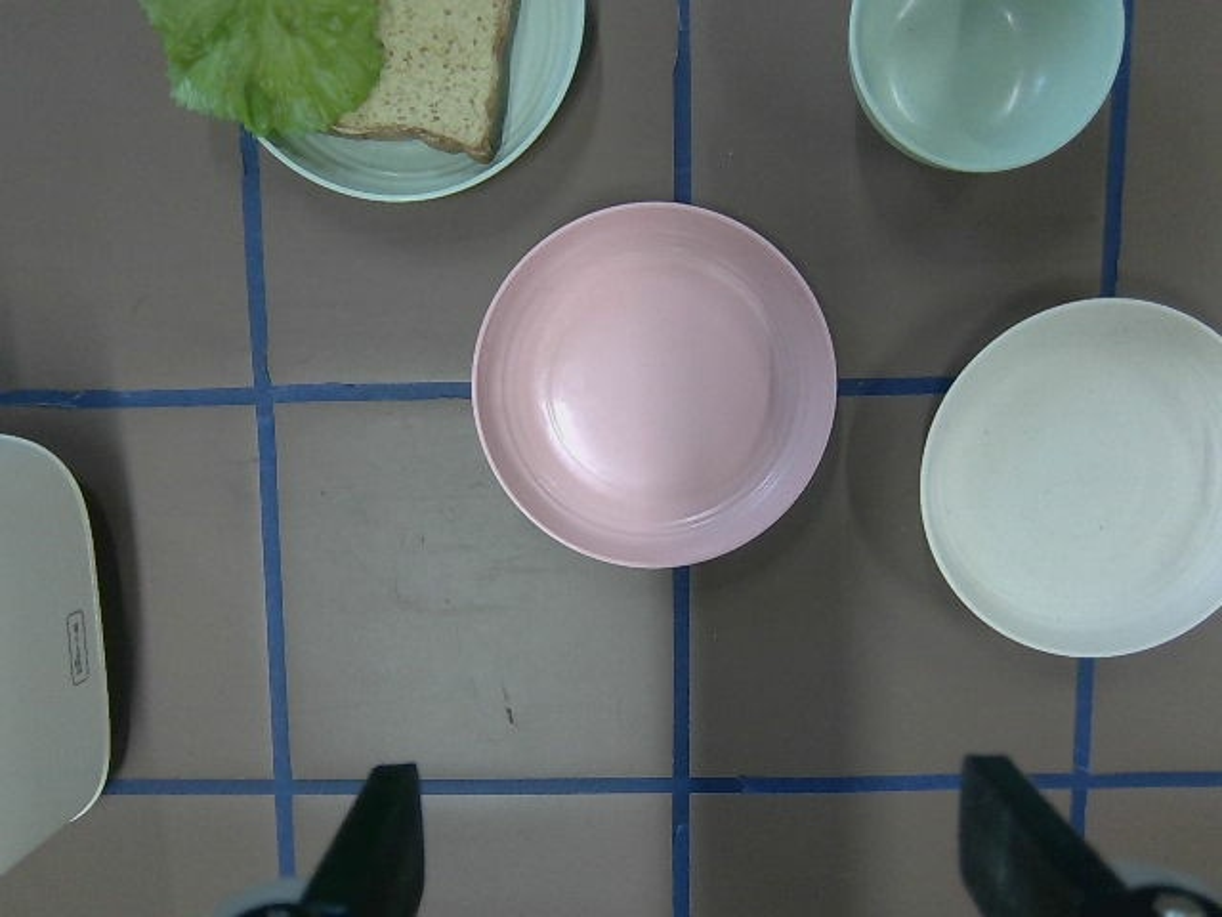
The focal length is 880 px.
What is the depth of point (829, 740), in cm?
53.4
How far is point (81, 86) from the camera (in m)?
0.496
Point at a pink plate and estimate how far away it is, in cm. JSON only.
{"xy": [655, 371], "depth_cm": 51.1}
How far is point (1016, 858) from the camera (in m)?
0.126
